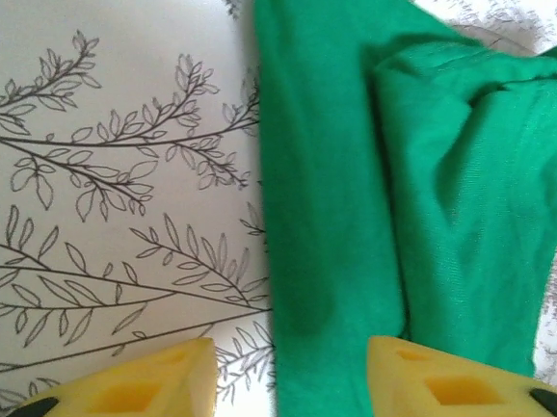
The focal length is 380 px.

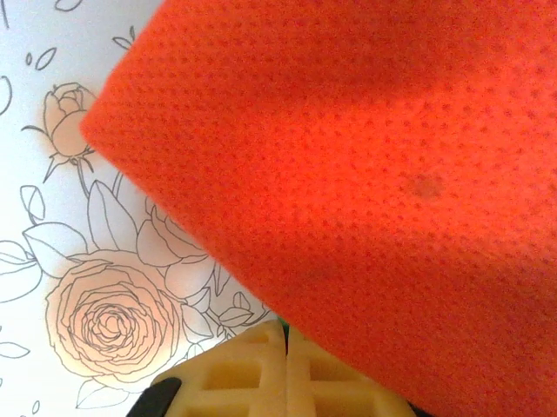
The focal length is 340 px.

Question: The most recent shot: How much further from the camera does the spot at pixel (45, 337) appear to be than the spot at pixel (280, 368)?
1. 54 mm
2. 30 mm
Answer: 2

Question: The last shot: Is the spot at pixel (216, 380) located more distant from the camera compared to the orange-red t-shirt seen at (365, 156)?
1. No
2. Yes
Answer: 2

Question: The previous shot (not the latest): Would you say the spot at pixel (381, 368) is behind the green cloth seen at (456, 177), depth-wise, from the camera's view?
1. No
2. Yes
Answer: 1

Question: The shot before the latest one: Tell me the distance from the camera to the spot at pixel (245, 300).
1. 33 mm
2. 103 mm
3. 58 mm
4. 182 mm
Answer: 2

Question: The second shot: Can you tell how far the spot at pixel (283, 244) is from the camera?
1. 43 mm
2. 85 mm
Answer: 1

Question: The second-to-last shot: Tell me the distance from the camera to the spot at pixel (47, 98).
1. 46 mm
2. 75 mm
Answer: 2

